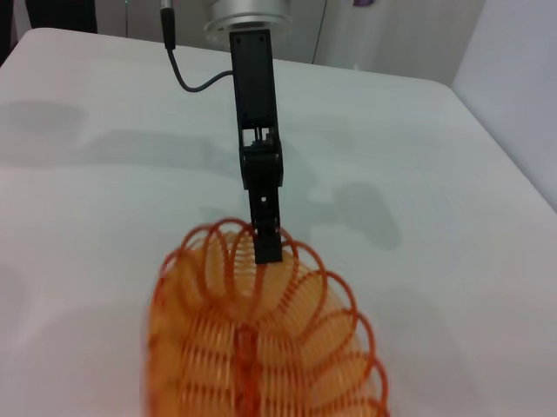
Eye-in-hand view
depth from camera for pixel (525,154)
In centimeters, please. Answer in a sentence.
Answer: The z-distance from the camera to pixel (525,154) is 66.7 centimeters.
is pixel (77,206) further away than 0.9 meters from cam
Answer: No.
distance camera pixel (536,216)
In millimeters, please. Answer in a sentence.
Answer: In camera coordinates, pixel (536,216) has a depth of 578 millimeters.
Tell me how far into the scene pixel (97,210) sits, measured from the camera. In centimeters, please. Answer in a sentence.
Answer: Pixel (97,210) lies at roughly 43.2 centimeters from the camera.
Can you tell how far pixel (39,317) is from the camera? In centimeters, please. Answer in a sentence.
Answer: Pixel (39,317) lies at roughly 34.1 centimeters from the camera.
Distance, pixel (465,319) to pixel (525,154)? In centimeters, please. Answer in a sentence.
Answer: The Euclidean distance from pixel (465,319) to pixel (525,154) measures 32.8 centimeters.
